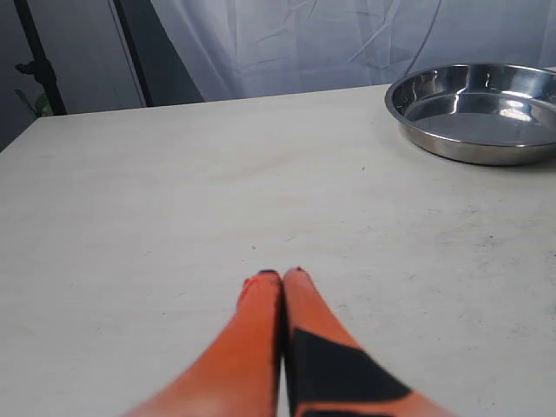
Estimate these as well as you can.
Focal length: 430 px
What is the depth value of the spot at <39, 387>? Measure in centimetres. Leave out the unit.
30
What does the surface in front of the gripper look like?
It is a pale, mostly bare tabletop with a few small specks and marks.
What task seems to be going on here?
The task isn't clear, as the gripper is over an empty part of the table and isn't visibly holding anything.
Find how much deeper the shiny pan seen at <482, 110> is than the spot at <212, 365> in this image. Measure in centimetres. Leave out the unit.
53
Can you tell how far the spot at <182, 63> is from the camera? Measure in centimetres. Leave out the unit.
85
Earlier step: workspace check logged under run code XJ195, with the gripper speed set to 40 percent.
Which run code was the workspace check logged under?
The workspace check was logged under run code XJ195.
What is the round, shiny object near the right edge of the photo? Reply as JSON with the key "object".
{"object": "metal pan"}
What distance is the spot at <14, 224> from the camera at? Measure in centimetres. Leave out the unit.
47
